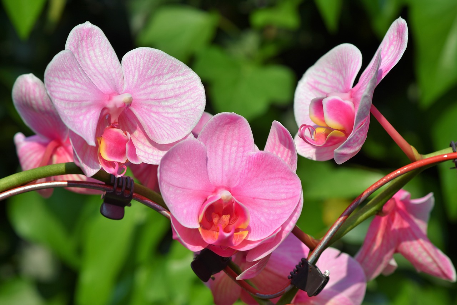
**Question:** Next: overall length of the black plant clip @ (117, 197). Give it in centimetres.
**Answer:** About 2.1 centimetres

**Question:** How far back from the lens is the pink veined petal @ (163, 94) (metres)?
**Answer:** About 0.318 metres

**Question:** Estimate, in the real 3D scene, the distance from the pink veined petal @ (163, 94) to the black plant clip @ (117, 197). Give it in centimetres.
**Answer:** About 5.7 centimetres

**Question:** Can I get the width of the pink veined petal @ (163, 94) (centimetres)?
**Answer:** About 5.0 centimetres

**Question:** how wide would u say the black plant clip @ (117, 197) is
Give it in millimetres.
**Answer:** About 13 millimetres

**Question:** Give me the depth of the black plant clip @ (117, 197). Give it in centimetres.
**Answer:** About 30.2 centimetres

